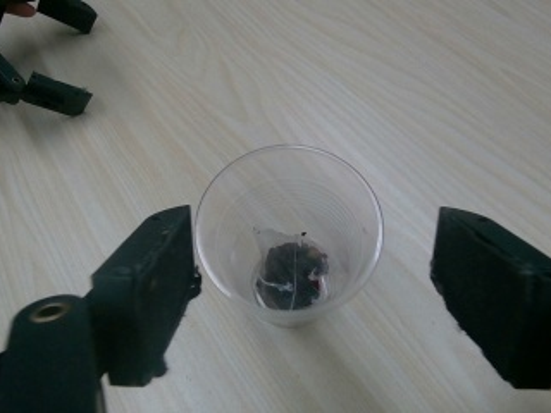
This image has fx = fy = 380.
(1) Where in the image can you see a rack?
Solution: Not found
(2) Give a pixel on the tea bag, and its distance along the optical axis in centimetres.
Solution: [291, 274], 23cm
